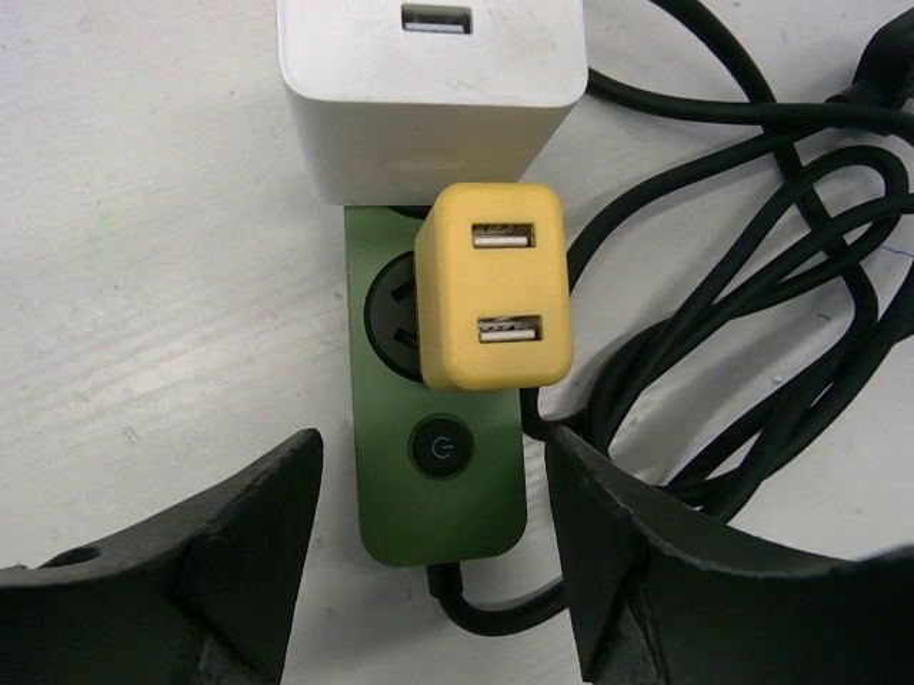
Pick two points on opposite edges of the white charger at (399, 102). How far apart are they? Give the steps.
Physical span: about 4.9 cm
Opposite edges: (292, 102), (573, 102)
Span in the image = 573 - 292 = 281 px
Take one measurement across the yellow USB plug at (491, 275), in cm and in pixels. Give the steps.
Physical span: about 3.9 cm
Opposite edges: (486, 183), (498, 387)
Span in the image = sqrt((498 - 486)^2 + (387 - 183)^2) = 204 px
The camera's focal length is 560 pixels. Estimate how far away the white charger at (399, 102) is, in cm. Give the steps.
Distance from the camera = focal length * physical span / span in the image = 560 * 4.9 / 281 = 9.8 cm
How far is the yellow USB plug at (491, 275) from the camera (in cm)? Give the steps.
Distance from the camera = focal length * physical span / span in the image = 560 * 3.9 / 204 = 10.7 cm
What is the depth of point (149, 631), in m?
0.064
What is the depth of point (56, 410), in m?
0.158
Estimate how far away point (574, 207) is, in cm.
18.9
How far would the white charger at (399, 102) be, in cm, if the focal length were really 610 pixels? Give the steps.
Distance from the camera = focal length * physical span / span in the image = 610 * 4.9 / 281 = 10.6 cm
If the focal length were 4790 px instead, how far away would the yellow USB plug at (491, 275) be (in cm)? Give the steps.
Distance from the camera = focal length * physical span / span in the image = 4790 * 3.9 / 204 = 91.6 cm
